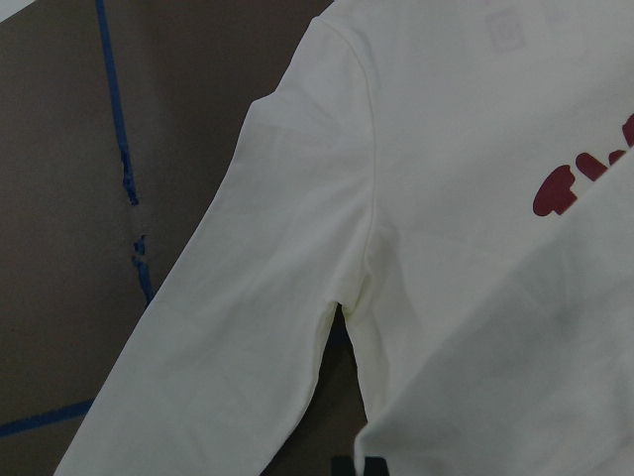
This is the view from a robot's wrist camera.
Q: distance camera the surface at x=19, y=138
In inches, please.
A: 17.0
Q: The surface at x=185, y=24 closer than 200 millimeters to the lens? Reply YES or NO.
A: NO.
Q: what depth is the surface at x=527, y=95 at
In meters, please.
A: 0.281
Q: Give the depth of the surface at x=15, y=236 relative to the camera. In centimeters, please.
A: 41.2
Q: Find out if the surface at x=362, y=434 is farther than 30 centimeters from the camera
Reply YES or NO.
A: NO.
